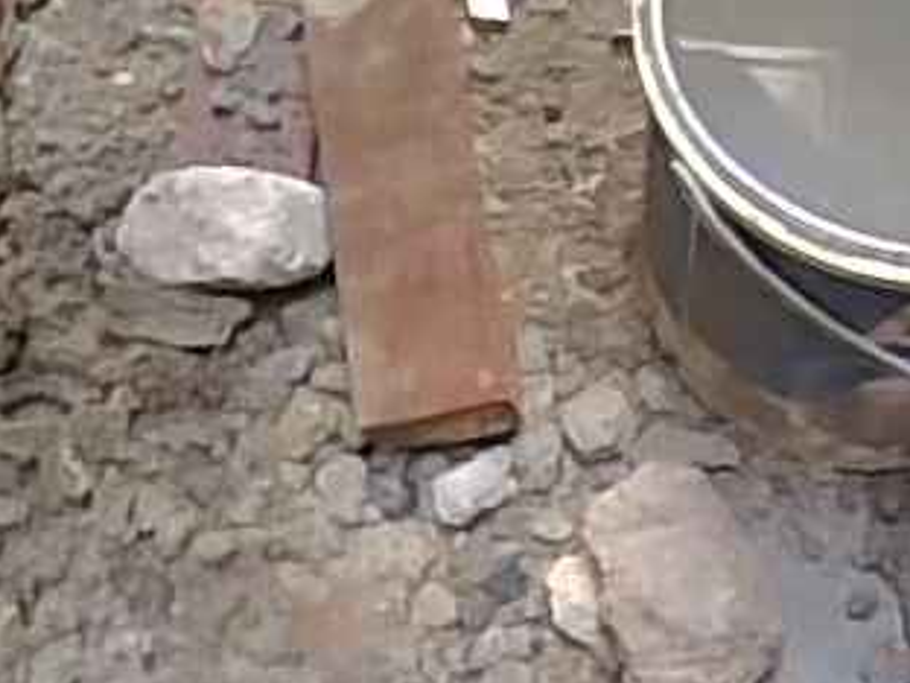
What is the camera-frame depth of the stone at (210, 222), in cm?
66.0
